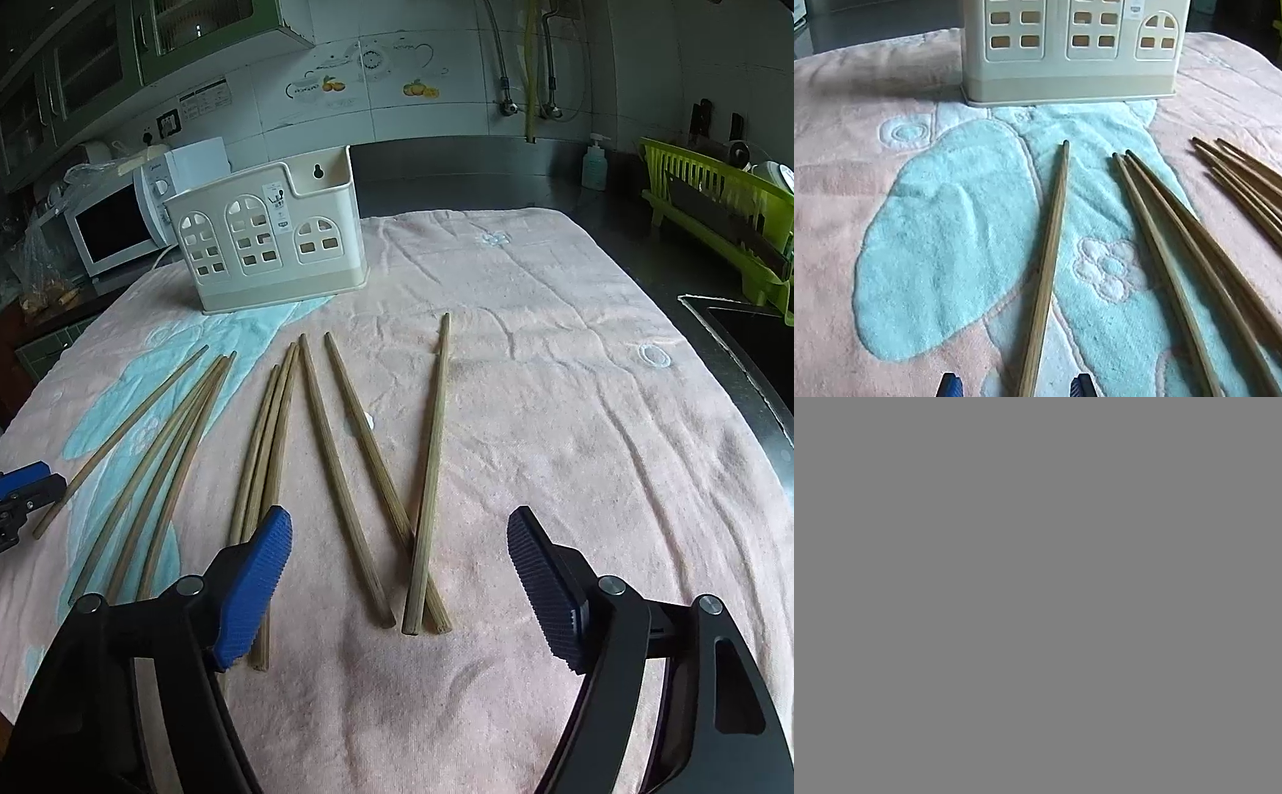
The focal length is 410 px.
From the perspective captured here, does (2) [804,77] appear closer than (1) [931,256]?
No

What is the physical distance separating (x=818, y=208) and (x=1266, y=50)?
0.882 meters

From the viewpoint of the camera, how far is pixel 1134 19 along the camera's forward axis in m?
0.311

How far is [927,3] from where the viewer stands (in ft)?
2.724

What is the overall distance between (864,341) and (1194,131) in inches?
10.82

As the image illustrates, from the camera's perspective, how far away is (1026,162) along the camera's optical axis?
259 mm

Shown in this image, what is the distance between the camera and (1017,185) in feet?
0.784

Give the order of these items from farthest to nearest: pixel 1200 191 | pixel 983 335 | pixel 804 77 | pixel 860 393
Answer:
1. pixel 804 77
2. pixel 1200 191
3. pixel 983 335
4. pixel 860 393

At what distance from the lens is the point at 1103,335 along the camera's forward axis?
0.161 meters

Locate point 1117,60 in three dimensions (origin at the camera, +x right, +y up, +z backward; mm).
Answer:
(66, 117, -329)

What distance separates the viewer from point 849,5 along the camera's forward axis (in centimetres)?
90.2

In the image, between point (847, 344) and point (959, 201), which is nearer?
point (847, 344)

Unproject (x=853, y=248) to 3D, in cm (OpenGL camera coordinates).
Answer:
(-9.2, -2.2, -19.1)

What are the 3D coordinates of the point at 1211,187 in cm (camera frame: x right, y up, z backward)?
(11.3, 1.1, -25.3)

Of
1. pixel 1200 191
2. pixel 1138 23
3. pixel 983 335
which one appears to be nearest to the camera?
pixel 983 335

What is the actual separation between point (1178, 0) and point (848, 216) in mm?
306

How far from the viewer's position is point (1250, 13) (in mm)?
946

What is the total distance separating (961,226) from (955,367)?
81 millimetres

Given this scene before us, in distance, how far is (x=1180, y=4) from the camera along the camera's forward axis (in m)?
0.316

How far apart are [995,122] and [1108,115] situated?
0.085m

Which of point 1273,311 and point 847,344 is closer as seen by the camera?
point 847,344

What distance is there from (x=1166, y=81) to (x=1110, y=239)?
8.51 inches

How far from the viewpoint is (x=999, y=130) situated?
29.1 cm
